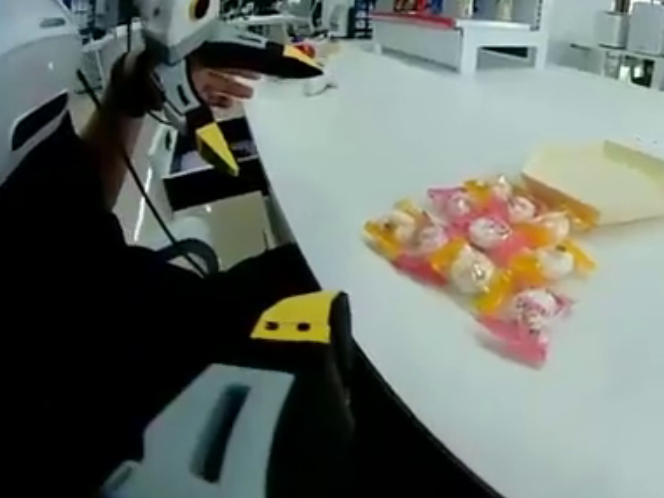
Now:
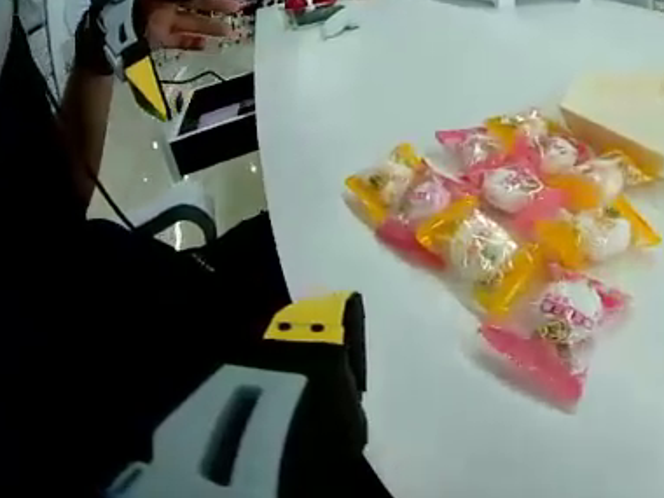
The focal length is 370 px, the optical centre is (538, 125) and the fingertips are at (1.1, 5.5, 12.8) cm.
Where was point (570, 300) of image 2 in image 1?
[535, 299]
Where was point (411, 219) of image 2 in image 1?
[420, 253]
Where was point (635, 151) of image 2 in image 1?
[577, 206]
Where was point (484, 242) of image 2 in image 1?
[476, 266]
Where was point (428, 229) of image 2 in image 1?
[435, 259]
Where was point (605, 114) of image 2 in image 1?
[556, 179]
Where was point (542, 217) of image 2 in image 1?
[511, 252]
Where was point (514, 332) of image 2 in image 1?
[499, 321]
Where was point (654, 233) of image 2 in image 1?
[590, 261]
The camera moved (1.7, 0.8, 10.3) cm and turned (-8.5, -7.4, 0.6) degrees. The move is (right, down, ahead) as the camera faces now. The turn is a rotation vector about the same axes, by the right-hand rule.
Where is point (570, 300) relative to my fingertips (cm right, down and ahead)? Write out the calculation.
Same point in image 1: (535, 299)
Lens distortion: too large to triangulate
Depth: about 15.6 cm
Right of the camera: about 1.5 cm
Down from the camera: about 8.0 cm
Offset = (right, down, depth) - fingertips = (1.5, 8.0, 15.6) - (1.1, 5.5, 12.8) = (0.4, 2.5, 2.8) cm
Between the fingers? no
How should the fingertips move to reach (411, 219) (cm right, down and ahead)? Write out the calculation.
Same point in image 1: (420, 253)
Lens distortion: large, but it has little effect on this depth
Corrected for the turn = (420, 253) rotated by (8.5, 7.4, -0.6) degrees = (475, 192)
Shift in x = 475 - 411 = 64 px
Pixels from centre = 475 - 538 = -63 px
Depth = (focal length * move right - pixels from centre * move ahead) / shift = (370 * 1.7 - (-63) * 10.3) / 64 = (629 - (-648.9)) / 64 = 1277.9 / 64 = 20.0 cm
Right of the camera: about -7.3 cm
Down from the camera: about 5.4 cm
Offset = (right, down, depth) - fingertips = (-7.3, 5.4, 20.0) - (1.1, 5.5, 12.8) = (-8.4, -0.1, 7.2) cm
Between the fingers? no
